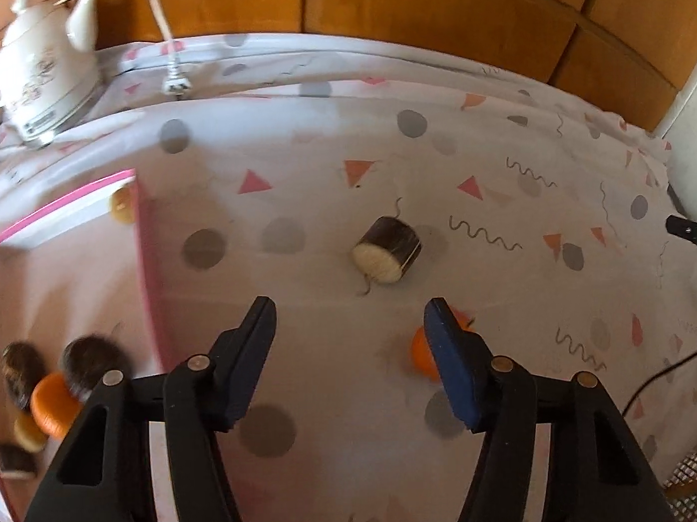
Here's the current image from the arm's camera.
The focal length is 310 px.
### The brown cut stub at (x=387, y=251) width in millimetres? Return JSON.
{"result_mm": 33}

### Using depth, how far is the pink-rimmed tray at (x=149, y=273) from the brown cut stub at (x=387, y=251) in millimetres? Return JSON.
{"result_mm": 142}

